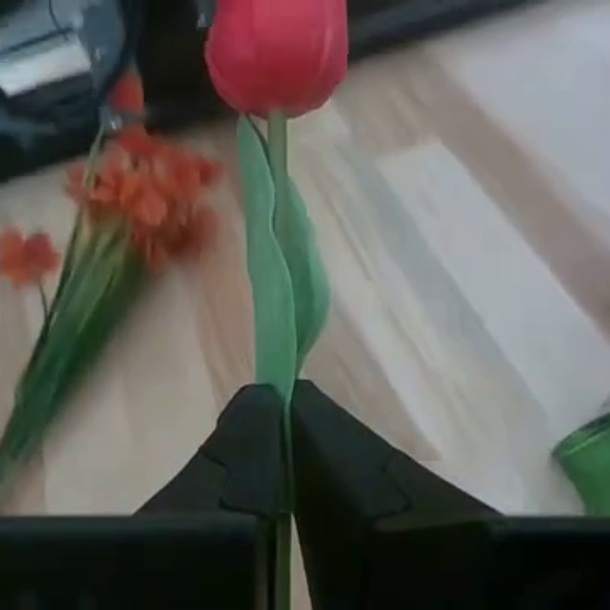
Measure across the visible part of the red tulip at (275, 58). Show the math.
Real size ~ 2.8 cm
Endpoints: (205, 58), (346, 58)
Size in pixels = 346 - 205 = 141 px
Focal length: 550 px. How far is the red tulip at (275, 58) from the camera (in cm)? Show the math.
Distance from the camera = focal length * real size / size in pixels = 550 * 2.8 / 141 = 10.9 cm
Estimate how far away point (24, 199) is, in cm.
38.9
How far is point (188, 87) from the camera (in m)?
0.385
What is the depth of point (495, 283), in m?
0.268
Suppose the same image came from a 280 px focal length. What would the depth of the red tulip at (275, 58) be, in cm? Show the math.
Distance from the camera = focal length * real size / size in pixels = 280 * 2.8 / 141 = 5.6 cm
